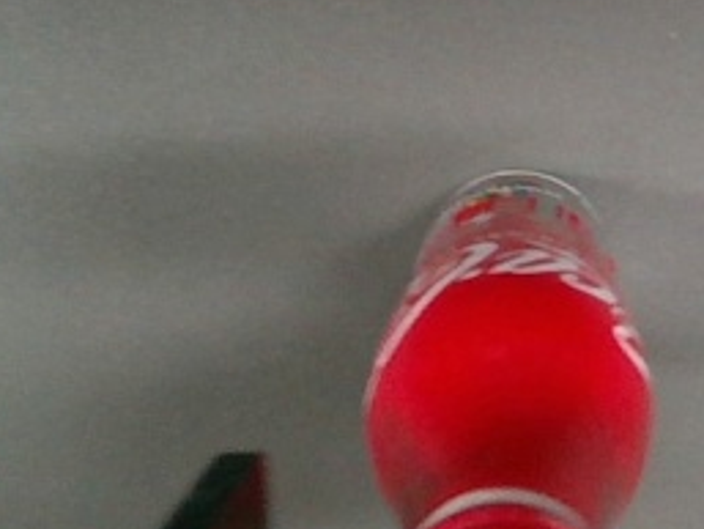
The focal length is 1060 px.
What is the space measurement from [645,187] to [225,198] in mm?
112

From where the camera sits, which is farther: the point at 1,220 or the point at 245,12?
the point at 1,220

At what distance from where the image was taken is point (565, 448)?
149 millimetres

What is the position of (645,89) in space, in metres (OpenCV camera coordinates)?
(0.077, -0.046, 0.270)

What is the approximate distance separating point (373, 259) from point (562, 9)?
0.084 meters

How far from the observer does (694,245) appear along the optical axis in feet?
0.914

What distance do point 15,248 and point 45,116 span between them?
0.121 ft

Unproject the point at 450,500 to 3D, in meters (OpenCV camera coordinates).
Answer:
(0.013, 0.030, 0.141)

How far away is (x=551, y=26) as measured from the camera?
269 millimetres

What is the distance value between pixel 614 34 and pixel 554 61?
18 millimetres

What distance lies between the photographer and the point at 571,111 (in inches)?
10.79

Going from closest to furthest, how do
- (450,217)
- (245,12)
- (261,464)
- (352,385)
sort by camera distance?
(261,464) → (450,217) → (245,12) → (352,385)

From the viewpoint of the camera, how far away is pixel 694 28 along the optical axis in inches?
10.39

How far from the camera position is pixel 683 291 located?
0.927ft

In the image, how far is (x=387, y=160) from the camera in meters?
0.284

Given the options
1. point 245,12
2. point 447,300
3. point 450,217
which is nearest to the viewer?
point 447,300

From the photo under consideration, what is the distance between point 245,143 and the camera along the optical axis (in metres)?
0.288

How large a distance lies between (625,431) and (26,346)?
0.646 ft

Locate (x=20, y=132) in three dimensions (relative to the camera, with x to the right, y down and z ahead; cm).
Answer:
(-8.6, -3.6, 29.5)

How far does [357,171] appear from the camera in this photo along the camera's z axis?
0.286m

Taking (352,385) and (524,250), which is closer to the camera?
(524,250)

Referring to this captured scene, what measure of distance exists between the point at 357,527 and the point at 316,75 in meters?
0.127

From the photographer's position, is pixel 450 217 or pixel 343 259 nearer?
pixel 450 217
